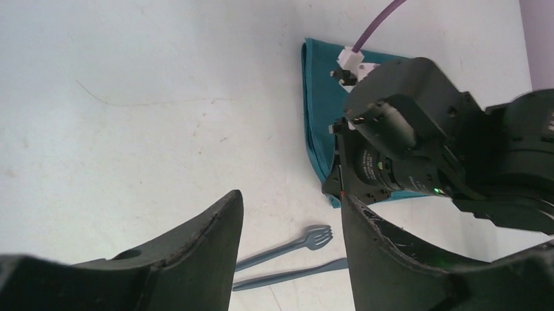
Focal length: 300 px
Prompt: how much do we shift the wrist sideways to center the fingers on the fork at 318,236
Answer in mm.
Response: 37 mm to the right to line up with the fork at 318,236.

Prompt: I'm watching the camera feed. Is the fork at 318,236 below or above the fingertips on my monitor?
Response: In the picture, the fork at 318,236 is below the fingertips.

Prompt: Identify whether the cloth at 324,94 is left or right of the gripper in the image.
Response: I'd say right.

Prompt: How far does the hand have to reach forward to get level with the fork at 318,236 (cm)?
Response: About 10.3 cm along the axis.

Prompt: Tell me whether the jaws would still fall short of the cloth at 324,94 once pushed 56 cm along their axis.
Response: Nope

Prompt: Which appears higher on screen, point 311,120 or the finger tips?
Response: Point 311,120 is higher in the photo.

